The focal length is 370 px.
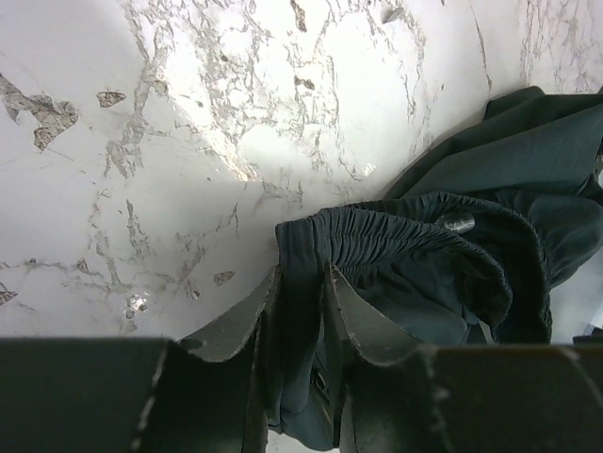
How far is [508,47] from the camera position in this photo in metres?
0.29

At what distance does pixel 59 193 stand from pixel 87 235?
0.02m

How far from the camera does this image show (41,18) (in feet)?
0.38

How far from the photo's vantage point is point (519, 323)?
28.9cm

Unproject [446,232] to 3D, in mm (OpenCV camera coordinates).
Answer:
(85, 3, 224)

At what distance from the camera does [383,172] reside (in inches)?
9.15

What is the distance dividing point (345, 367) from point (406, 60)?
198mm

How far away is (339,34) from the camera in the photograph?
185 millimetres

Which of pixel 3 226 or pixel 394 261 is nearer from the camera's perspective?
pixel 3 226

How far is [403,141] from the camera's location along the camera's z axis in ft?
0.78

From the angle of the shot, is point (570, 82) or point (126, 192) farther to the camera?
point (570, 82)

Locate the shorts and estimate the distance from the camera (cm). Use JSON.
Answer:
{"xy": [424, 274], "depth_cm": 24.3}

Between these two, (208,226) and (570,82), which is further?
(570,82)

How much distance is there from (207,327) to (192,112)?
0.10 metres

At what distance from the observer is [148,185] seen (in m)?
0.15

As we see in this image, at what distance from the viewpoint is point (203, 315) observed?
17.7 cm

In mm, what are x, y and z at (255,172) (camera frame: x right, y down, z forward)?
(-24, -27, 176)

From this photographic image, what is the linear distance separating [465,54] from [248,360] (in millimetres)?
266
